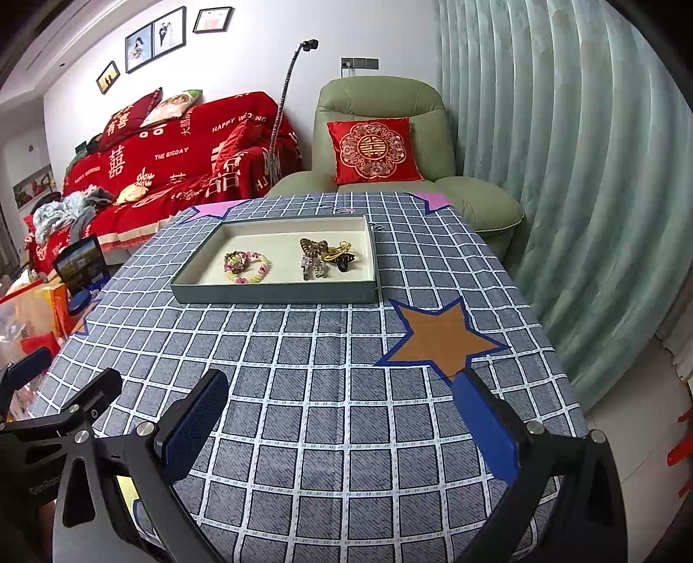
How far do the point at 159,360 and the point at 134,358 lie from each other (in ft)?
0.151

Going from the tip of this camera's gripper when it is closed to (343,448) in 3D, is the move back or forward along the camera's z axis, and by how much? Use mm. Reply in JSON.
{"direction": "forward", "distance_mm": 70}

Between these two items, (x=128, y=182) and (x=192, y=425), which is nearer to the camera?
(x=192, y=425)

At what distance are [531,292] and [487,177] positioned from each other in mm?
639

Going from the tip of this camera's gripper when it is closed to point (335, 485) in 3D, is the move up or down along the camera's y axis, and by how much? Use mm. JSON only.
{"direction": "down", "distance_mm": 114}

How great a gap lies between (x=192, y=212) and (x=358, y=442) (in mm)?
742

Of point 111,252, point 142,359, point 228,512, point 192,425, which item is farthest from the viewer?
point 111,252

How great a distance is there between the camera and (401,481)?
0.173 m

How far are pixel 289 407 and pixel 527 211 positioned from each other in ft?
3.392

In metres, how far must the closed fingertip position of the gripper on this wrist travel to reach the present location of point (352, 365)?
0.141

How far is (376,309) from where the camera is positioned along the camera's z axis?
0.330 metres

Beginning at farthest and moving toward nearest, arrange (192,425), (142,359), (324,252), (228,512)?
1. (324,252)
2. (142,359)
3. (228,512)
4. (192,425)

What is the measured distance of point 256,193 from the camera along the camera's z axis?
1.041 m

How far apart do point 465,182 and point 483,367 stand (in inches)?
40.04

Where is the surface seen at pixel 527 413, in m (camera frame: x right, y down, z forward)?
(0.191, 0.119, 0.202)

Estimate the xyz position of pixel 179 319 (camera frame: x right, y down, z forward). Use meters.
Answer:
(-0.223, 0.033, 0.326)

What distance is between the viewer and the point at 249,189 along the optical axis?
102.4 cm

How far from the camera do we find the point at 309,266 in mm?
393

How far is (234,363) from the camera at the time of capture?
0.271 metres

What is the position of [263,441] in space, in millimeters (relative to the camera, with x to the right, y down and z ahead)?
(-67, 128, 204)

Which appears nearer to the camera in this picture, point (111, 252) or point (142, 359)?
point (142, 359)

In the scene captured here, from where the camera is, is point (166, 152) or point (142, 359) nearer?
point (142, 359)

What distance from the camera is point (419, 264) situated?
1.331ft

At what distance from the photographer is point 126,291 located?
1.264ft

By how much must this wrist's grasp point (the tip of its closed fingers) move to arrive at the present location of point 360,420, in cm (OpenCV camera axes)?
(1.8, 7.4, 9.0)

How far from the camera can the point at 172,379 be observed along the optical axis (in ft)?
0.824

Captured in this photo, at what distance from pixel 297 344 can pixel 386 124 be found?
1.242 metres
